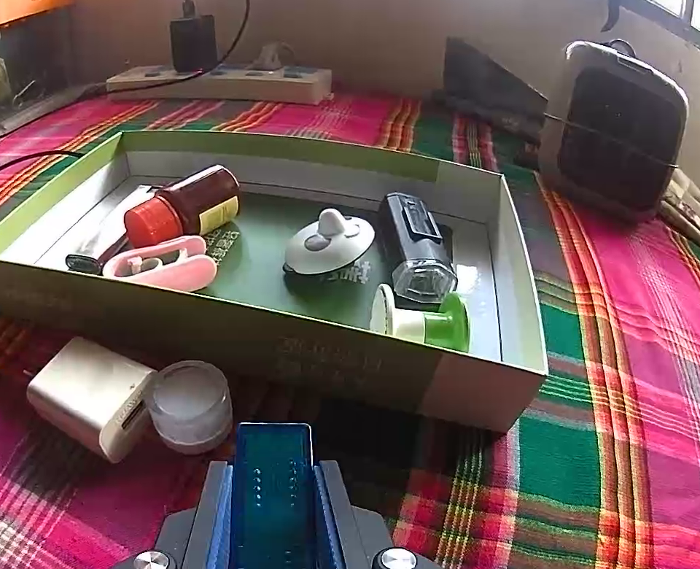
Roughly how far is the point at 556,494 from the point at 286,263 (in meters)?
0.148

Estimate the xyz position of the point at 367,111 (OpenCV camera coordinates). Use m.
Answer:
(0.023, -0.176, 0.433)

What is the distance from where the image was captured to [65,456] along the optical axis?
4.82 inches

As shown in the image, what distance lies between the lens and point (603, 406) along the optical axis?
0.170m

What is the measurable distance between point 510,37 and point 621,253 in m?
0.293

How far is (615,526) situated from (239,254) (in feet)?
0.670

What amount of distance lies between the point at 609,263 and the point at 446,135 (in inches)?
7.83

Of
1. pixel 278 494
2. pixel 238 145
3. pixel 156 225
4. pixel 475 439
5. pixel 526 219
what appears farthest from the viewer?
pixel 526 219

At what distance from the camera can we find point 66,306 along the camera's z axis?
153 mm

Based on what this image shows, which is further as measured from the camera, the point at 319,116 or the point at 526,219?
the point at 319,116

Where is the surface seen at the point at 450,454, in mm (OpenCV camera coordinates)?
(36, 57, 145)

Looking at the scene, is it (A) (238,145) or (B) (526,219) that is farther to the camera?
(B) (526,219)

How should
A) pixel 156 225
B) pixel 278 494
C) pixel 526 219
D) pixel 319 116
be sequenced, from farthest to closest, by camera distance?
pixel 319 116
pixel 526 219
pixel 156 225
pixel 278 494

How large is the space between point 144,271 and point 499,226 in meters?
0.180

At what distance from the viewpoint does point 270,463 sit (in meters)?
0.114

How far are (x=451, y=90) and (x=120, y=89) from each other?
0.379 m

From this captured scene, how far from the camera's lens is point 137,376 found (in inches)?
5.11

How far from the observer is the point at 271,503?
107 mm

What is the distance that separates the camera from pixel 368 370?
5.76 inches

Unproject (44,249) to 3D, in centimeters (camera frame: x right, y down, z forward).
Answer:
(-16.2, -2.6, 20.1)

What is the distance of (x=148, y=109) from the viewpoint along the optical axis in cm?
41.6

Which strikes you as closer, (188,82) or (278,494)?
(278,494)

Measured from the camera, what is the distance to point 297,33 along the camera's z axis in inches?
19.24
